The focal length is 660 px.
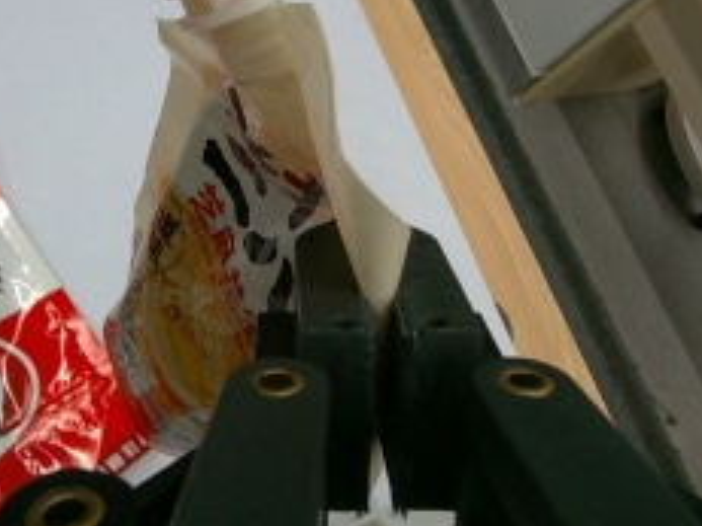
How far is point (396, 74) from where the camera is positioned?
57.1cm

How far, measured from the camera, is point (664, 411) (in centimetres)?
148.2

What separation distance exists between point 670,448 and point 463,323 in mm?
1564

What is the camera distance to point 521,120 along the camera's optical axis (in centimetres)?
162.2

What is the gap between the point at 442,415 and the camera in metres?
0.081

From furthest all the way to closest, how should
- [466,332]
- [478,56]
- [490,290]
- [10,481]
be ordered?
[478,56]
[490,290]
[10,481]
[466,332]

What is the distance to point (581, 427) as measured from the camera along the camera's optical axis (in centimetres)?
6.6

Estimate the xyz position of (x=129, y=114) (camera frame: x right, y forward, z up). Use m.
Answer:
(-0.141, 0.406, 0.095)

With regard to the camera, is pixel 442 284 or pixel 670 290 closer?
pixel 442 284

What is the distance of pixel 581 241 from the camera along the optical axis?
1.561m

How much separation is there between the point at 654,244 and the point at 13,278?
5.415ft

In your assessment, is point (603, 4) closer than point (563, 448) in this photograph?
No

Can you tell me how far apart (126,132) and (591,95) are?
5.424 feet

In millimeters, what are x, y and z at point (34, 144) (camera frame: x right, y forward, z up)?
(-184, 368, 69)

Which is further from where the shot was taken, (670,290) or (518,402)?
(670,290)

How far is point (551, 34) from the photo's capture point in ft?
5.049

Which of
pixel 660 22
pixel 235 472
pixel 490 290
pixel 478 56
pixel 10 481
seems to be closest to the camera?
pixel 235 472

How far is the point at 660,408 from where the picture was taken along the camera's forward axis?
4.858 feet

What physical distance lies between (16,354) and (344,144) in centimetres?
26.8

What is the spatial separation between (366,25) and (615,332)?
1.161 metres

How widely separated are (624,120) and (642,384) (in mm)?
759

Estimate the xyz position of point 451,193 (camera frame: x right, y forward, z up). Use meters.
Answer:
(0.082, 0.550, 0.058)

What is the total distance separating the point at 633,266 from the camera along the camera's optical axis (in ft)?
5.317
